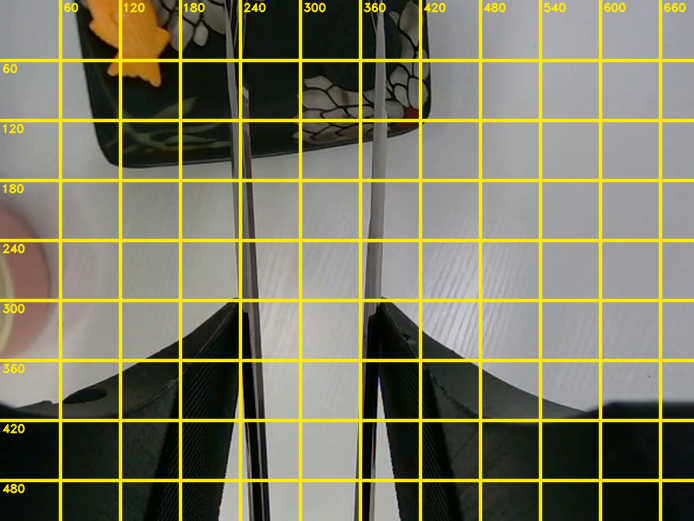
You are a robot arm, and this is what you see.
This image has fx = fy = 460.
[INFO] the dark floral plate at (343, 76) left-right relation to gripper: Right
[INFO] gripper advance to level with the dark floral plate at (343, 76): 159 mm
